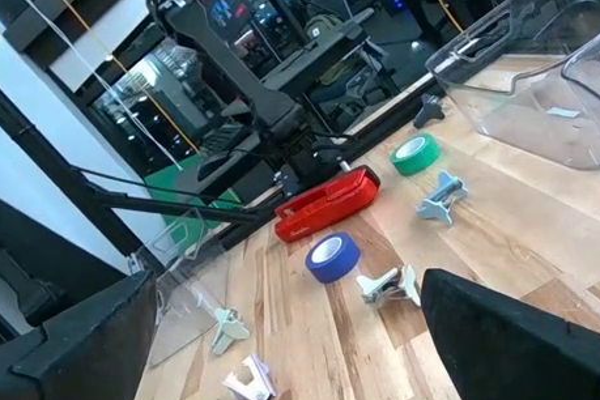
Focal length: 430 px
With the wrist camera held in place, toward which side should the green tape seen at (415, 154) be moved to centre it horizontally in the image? left
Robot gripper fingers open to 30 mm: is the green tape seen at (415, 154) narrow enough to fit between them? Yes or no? no
